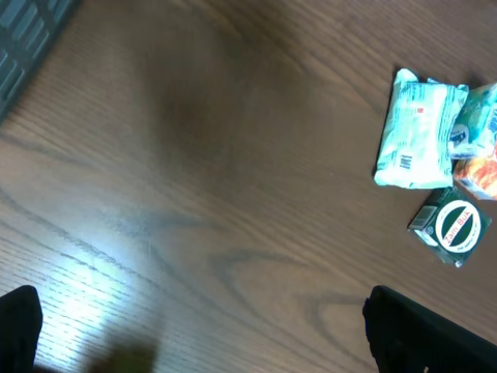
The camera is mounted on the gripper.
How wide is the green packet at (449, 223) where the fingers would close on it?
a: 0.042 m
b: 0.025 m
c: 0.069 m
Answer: c
